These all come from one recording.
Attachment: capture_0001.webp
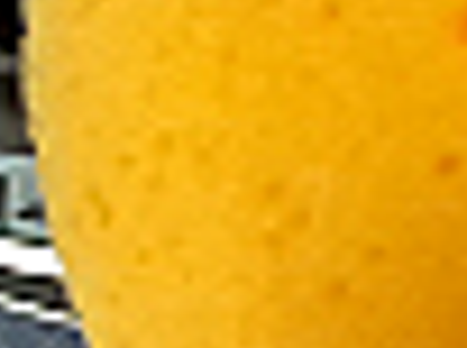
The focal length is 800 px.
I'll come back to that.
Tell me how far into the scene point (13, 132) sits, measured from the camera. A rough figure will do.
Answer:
Around 0.44 metres.
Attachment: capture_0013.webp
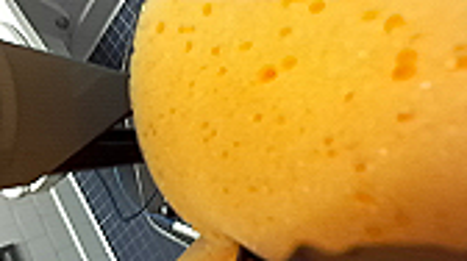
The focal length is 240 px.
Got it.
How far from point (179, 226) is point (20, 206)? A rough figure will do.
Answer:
Around 0.93 metres.
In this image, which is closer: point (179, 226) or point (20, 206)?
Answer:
Point (179, 226).
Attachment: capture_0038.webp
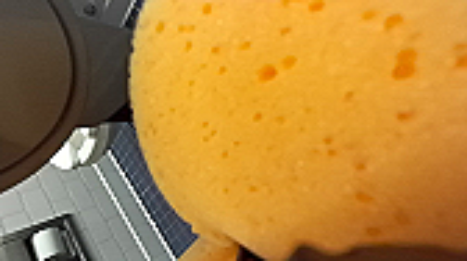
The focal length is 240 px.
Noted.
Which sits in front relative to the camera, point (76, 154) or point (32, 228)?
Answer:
Point (76, 154).
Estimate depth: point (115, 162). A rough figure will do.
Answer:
Around 1.25 metres.
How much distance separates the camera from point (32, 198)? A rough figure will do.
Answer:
Around 0.97 metres.
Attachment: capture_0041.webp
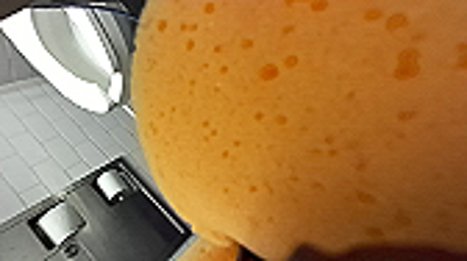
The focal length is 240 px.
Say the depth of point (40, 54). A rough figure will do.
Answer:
Around 0.78 metres.
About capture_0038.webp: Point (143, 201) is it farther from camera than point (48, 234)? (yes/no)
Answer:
Yes.
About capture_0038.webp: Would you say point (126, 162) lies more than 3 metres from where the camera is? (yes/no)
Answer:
No.
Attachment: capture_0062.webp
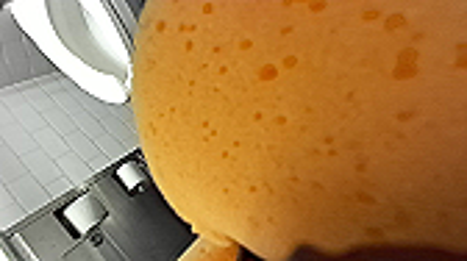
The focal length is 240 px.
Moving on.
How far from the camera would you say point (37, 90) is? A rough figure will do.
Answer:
Around 1.10 metres.
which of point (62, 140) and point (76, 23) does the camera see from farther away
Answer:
Point (62, 140).
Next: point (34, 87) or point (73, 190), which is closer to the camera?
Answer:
Point (73, 190).
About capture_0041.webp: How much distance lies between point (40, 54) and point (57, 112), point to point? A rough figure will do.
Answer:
Around 0.41 metres.
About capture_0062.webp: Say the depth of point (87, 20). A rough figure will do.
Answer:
Around 0.80 metres.
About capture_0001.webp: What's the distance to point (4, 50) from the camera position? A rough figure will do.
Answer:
Around 0.42 metres.
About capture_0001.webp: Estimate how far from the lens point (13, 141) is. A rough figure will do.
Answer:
Around 0.45 metres.
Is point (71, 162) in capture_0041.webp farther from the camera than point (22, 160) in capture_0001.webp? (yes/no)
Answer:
Yes.
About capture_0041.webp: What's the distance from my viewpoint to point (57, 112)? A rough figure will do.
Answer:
Around 1.11 metres.
